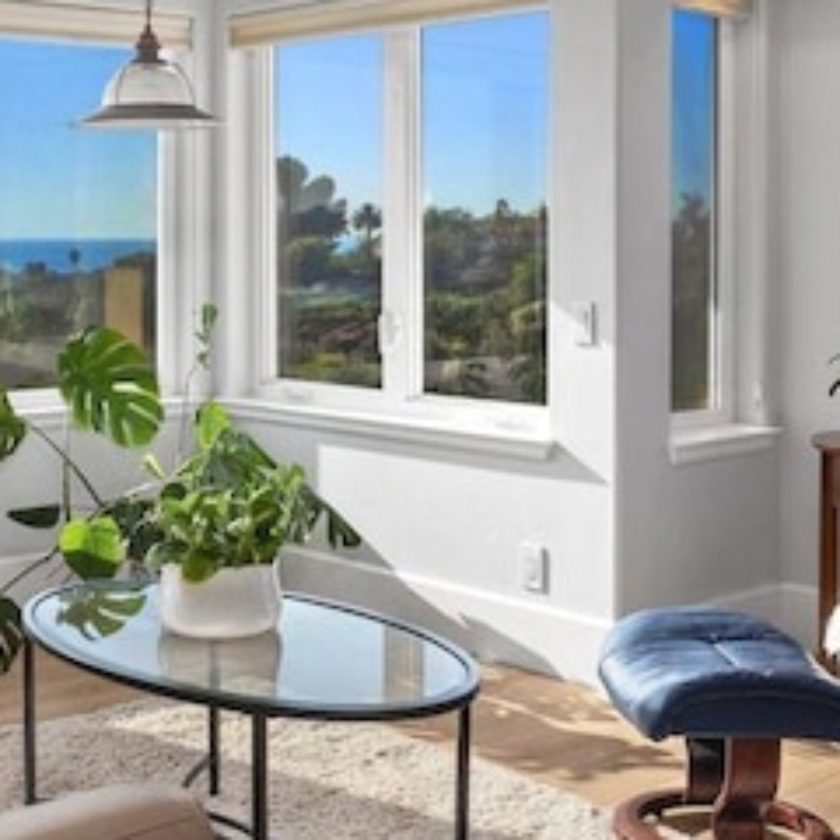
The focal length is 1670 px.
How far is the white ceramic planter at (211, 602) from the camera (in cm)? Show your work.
Endpoints: (157, 603), (281, 602)
Physical size ~ 23.2 cm
Apparent size = sqrt((281 - 157)**2 + (603 - 602)**2) = 124 px
Depth = focal length * physical size / apparent size = 1670 * 23.2 / 124 = 312.5 cm
